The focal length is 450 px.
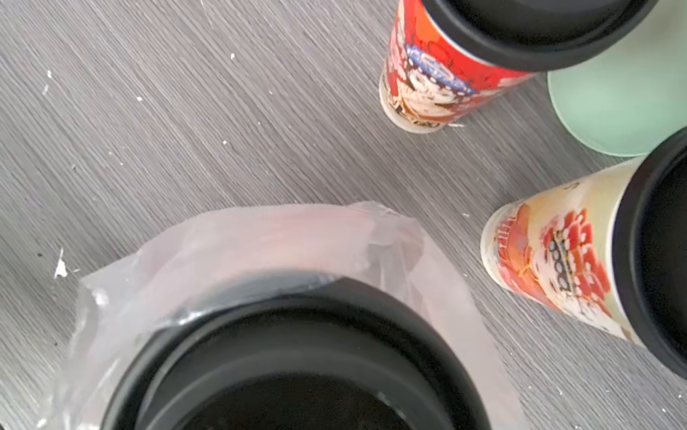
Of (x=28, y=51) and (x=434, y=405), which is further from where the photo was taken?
(x=28, y=51)

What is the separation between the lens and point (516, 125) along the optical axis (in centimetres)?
33.1

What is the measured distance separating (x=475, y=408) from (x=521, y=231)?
0.570 ft

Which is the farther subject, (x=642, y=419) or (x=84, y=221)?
(x=642, y=419)

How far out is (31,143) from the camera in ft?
1.011

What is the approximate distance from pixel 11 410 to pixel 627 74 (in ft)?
1.434

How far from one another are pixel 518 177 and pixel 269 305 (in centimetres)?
28.0

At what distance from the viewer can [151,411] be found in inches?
3.17

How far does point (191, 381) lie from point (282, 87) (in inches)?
10.55

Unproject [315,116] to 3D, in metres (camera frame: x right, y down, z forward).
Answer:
(-0.022, -0.064, 0.322)

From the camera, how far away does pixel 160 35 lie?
0.317 m

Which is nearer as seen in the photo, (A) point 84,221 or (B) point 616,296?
(B) point 616,296

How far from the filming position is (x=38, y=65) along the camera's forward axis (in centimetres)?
31.1

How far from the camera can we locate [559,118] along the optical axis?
334 mm

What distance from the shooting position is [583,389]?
32.7 centimetres

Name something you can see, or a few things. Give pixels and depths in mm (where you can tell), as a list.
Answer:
- cup [307,417]: 83 mm
- bag [239,248]

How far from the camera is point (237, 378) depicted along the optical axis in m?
0.079

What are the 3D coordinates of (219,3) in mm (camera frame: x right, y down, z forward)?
(-90, -141, 321)
